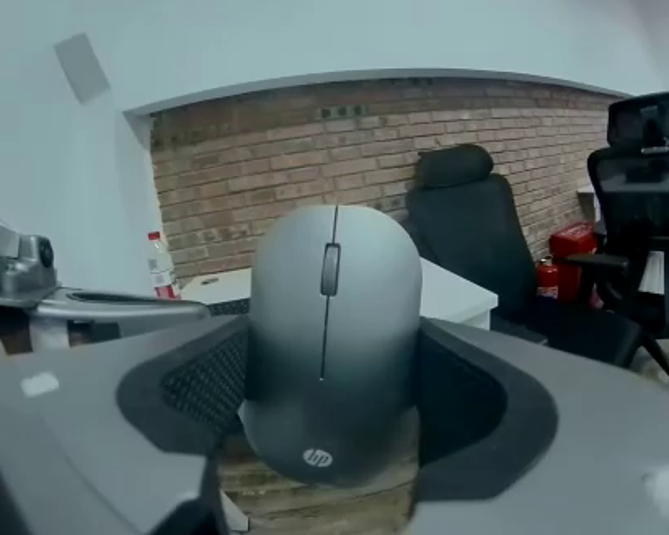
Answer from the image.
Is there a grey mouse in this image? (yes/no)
Yes
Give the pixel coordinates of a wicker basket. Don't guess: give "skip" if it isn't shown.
skip
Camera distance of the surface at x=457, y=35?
Approximately 677 mm
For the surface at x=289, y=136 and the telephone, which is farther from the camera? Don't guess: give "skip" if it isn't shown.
skip
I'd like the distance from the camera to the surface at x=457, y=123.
Approximately 931 mm
